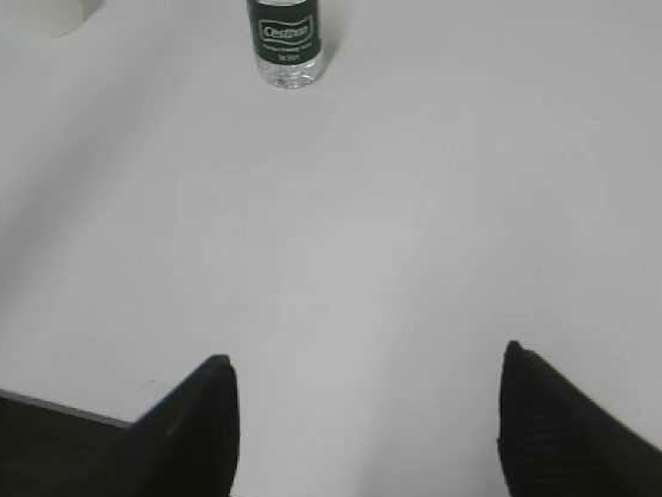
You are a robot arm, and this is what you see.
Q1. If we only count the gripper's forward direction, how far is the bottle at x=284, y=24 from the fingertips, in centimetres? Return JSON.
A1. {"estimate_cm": 36.5}

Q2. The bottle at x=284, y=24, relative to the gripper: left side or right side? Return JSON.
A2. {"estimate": "left"}

